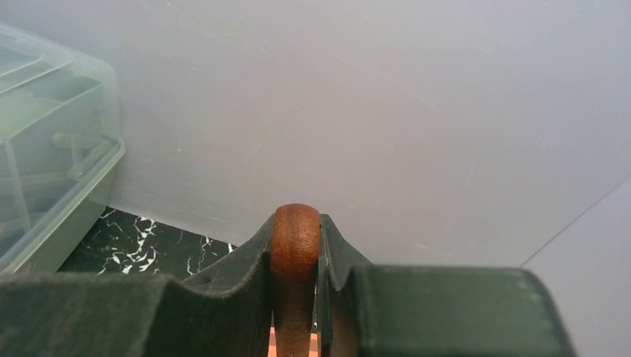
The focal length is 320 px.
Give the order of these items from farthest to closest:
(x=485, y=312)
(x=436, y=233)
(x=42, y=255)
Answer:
1. (x=436, y=233)
2. (x=42, y=255)
3. (x=485, y=312)

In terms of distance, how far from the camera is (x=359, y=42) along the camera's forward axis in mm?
338

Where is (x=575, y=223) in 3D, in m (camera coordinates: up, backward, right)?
(-0.059, -0.453, 0.369)

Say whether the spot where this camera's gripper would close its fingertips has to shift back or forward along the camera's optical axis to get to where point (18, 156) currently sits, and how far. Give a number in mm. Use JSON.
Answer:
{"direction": "forward", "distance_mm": 79}

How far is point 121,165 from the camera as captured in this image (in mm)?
417

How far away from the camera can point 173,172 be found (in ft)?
1.398

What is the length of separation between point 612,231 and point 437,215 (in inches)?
8.41

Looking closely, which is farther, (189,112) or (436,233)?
(436,233)

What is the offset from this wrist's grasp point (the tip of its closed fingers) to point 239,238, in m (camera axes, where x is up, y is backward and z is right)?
(-0.067, -0.334, -0.106)

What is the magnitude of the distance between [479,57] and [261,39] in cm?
23.4

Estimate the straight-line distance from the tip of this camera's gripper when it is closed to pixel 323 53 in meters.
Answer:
0.250

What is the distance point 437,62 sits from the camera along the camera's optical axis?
34.8 centimetres

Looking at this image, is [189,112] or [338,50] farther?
[189,112]

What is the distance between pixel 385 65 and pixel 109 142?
32.0 cm

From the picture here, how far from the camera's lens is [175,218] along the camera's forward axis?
46.1cm

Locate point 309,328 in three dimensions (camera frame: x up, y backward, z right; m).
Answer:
(-0.050, -0.110, -0.002)

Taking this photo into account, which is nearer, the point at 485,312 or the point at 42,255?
the point at 485,312

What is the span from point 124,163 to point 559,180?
572 mm

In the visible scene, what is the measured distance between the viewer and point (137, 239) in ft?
1.383

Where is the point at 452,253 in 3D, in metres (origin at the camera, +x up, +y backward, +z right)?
(-0.113, -0.501, 0.213)

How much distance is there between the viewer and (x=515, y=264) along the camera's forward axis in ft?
1.661

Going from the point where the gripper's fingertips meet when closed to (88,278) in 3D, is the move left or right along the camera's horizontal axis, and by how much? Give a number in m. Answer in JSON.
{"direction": "left", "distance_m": 0.016}

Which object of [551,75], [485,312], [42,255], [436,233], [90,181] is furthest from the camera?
[436,233]

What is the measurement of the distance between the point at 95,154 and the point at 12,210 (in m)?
0.113

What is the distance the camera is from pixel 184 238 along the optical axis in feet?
1.496

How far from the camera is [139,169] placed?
1.384ft

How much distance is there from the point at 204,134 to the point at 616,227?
1.753 feet
